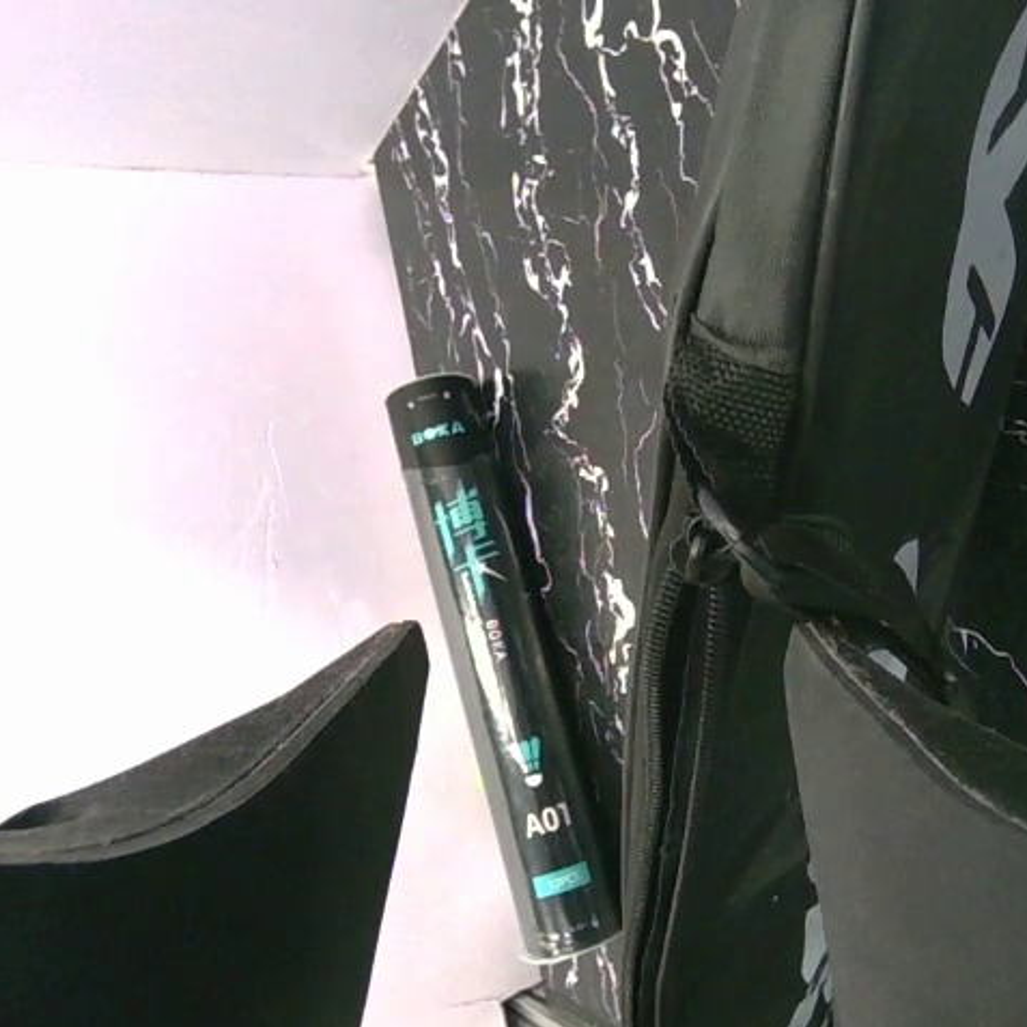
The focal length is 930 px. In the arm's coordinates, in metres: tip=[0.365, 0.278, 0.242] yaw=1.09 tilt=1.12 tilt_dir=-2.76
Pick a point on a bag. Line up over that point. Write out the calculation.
Bag: at (769, 515)
Going straight down, the gripper lands at: (738, 620)
Error right in the image: about 0.000 m
Error up in the image: about 0.018 m
Image right, in the arm's axes = (cos(yaw), sin(yaw)) = (cos(1.09), sin(1.09)) = (0.462, 0.887)
Image up, in the arm's axes = (-sin(yaw), cos(yaw)) = (-0.887, 0.462)
Move = error right * image right + error up * image up = 0.000 * (0.462, 0.887) + 0.018 * (-0.887, 0.462) = (-0.016, 0.008) m
New position = tip + move = (0.365, 0.278) + (-0.016, 0.008) = (0.349, 0.286) m
Distance to move = sqrt((-0.016)^2 + 0.008^2) = 0.018 m
Lined up before the move (within 0.02 m)? 0.018 < 0.02, so yes
